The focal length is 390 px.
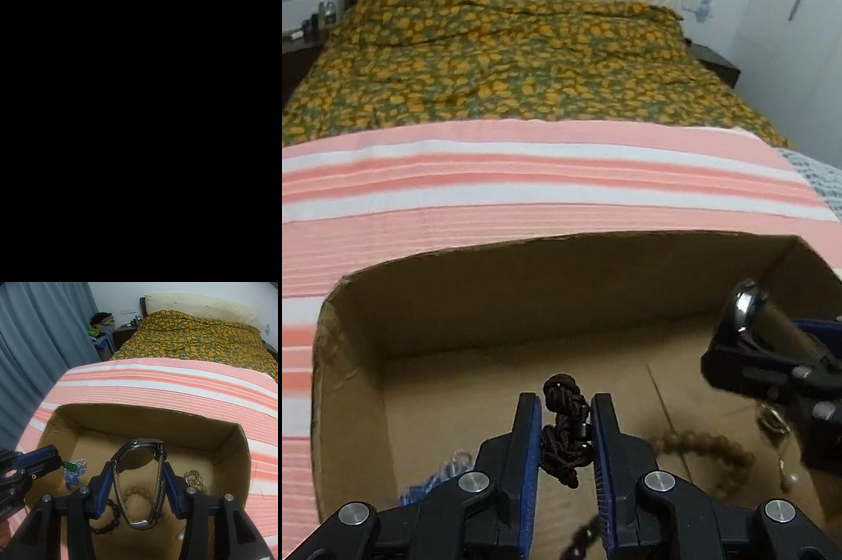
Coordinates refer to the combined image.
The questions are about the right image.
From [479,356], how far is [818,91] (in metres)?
2.336

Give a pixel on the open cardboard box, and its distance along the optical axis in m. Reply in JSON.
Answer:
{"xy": [349, 330], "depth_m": 0.163}

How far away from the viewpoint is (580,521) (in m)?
0.181

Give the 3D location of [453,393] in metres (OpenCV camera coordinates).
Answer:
(-0.064, 0.066, 0.217)

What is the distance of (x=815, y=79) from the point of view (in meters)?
1.665

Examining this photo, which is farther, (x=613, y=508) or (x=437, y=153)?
(x=437, y=153)

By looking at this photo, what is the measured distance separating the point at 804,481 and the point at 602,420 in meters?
0.221

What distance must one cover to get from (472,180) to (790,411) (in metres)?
0.319

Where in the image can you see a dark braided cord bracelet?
(564,432)

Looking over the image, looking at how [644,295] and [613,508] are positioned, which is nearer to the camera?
[613,508]

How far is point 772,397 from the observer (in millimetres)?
117

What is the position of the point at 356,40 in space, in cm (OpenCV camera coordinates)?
(-84.4, -101.1, 124.6)

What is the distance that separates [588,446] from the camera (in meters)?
0.108

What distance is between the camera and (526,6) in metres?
1.516

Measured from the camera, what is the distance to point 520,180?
361 mm

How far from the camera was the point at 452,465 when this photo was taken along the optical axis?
0.182m

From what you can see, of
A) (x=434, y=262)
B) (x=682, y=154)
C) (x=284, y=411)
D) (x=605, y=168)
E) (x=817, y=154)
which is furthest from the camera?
(x=817, y=154)

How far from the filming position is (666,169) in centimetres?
42.4

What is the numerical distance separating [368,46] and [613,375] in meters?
1.661
